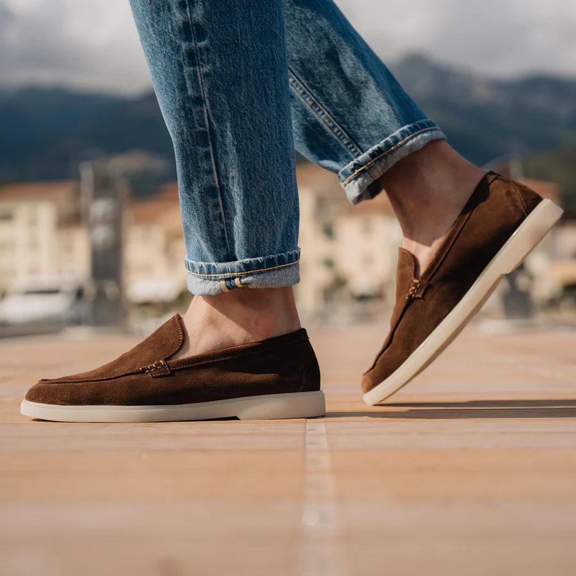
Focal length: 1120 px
Distance of the rolled denim cuff at (x=243, y=273) from the lens, in millimeters?
Answer:
1062
How far from the camera would you say the white rubber sole at (x=186, y=411) is, in millimeters?
Answer:
1089
Let me check the distance from the white rubber sole at (x=186, y=411) to the rolled denim cuff at (x=243, y=273). Measure in millimeters.
Answer:
148
Give the depth of the brown suede loafer at (x=189, y=383) relative to the camera. Measure in millimeters.
Answer:
1087
depth of the surface at (x=431, y=221)
Measure in millimeters.
Answer:
1159
Is distance camera to the surface at (x=273, y=287) smaller than 600 mm?
Answer:
no
